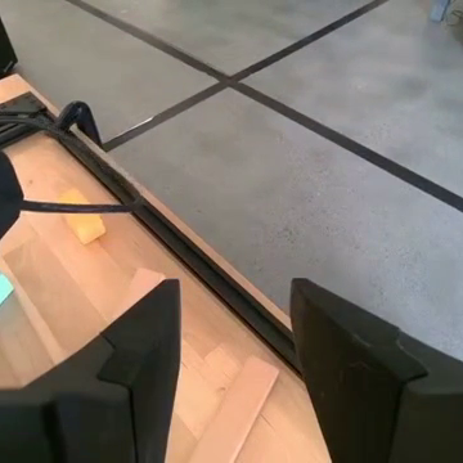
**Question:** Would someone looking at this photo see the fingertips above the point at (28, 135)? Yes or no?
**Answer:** No

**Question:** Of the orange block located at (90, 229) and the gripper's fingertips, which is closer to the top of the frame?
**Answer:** The orange block located at (90, 229)

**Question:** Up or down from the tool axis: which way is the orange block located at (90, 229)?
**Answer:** Down

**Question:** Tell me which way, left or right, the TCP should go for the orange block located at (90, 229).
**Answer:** Left

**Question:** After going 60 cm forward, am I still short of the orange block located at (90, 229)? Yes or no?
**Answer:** No

